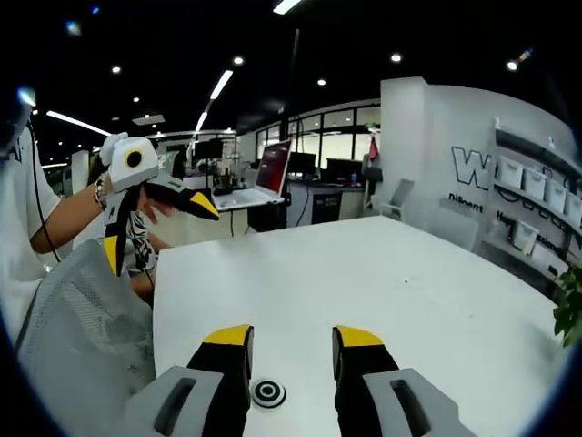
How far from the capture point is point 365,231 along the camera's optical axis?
0.81 meters

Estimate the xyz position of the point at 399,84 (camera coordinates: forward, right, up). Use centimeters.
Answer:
(173.3, 145.1, 201.7)

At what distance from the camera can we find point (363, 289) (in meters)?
0.42

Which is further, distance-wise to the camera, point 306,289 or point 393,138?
point 393,138

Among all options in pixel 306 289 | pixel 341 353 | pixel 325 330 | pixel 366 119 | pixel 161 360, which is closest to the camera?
pixel 341 353

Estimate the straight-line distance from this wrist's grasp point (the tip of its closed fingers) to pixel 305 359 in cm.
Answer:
18.0

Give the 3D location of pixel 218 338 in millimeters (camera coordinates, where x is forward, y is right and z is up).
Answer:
(83, -38, -55)

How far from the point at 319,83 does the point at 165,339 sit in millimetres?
3868

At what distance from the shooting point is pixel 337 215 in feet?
8.06

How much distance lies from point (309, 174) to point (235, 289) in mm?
2754

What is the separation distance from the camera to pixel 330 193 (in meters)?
2.30

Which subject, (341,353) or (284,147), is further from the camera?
(284,147)

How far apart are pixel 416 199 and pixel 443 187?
408 millimetres

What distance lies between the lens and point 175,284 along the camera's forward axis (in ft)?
1.24

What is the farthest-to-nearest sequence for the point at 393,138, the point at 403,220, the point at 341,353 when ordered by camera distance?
1. the point at 393,138
2. the point at 403,220
3. the point at 341,353

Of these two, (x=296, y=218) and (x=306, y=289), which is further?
(x=296, y=218)

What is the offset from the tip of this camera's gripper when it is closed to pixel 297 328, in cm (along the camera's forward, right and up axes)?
(18.3, 0.4, -10.7)

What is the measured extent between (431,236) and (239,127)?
5.59 m

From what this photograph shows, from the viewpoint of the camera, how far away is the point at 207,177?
357.6cm

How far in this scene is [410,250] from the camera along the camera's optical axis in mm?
640

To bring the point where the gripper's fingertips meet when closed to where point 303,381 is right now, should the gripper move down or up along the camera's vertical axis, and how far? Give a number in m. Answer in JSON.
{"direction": "down", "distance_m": 0.146}

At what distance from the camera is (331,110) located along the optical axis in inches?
139.58

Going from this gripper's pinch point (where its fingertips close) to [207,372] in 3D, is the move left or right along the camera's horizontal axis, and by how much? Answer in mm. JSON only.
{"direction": "left", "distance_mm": 37}

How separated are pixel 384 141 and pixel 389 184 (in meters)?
0.60

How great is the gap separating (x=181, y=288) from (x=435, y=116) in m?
2.72

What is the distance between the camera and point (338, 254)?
1.939 feet

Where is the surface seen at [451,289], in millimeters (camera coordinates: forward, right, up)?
(400, 459, -165)
